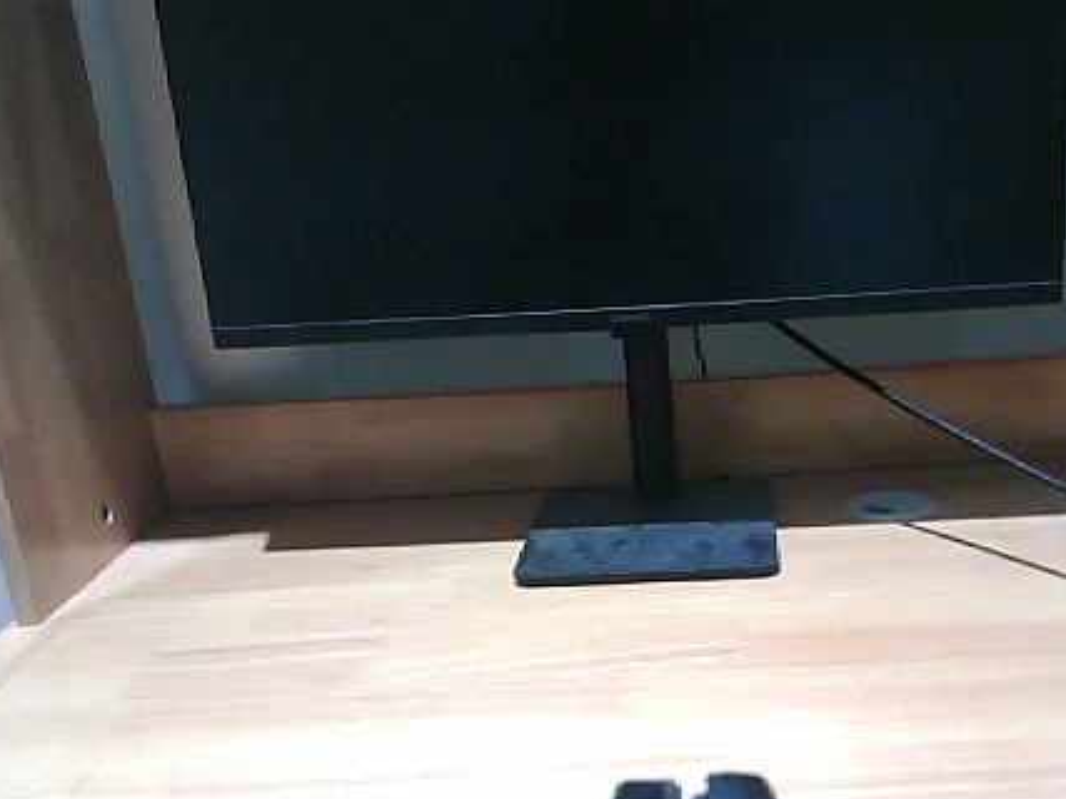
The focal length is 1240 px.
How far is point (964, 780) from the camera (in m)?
0.56
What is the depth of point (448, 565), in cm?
84.8
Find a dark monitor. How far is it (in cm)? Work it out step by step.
Position in the image: (612, 153)
Edge pixels: (208, 290), (1059, 290)
Apparent span = 1059 − 208 = 851 px
True span ≈ 53.5 cm
Depth = focal length × true span / apparent span = 1240 × 53.5 / 851 = 78.0 cm
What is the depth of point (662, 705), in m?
0.64
